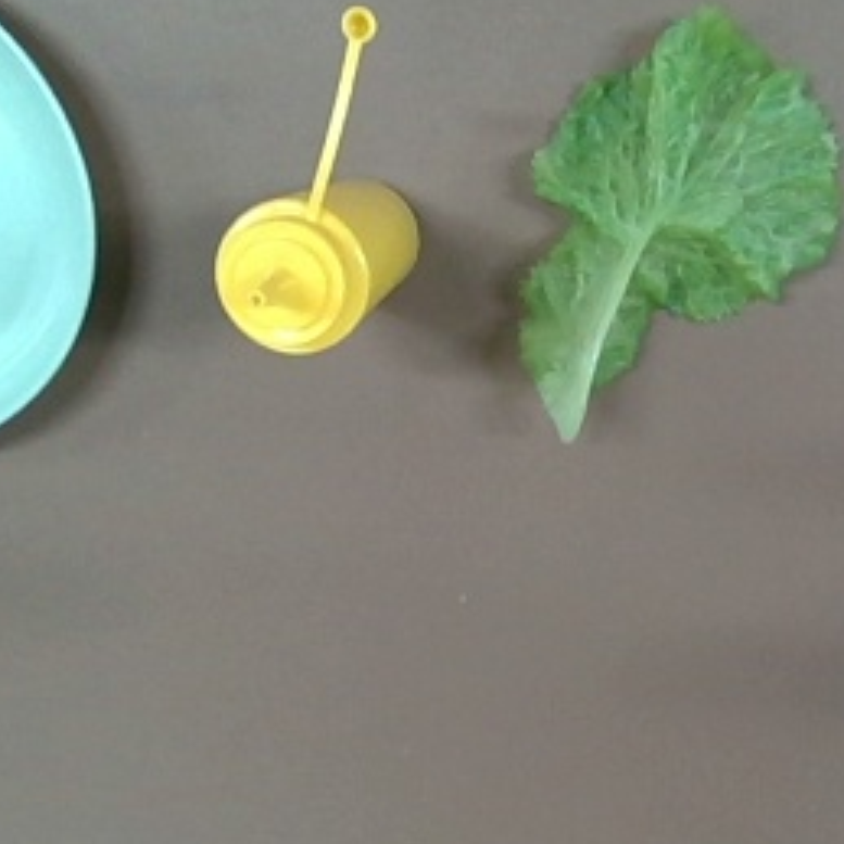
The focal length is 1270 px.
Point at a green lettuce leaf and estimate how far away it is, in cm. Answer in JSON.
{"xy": [692, 164], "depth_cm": 49.8}
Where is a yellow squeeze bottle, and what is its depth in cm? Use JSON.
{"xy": [307, 262], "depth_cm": 37.8}
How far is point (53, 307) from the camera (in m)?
0.516
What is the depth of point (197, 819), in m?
0.610
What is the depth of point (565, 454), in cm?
55.6
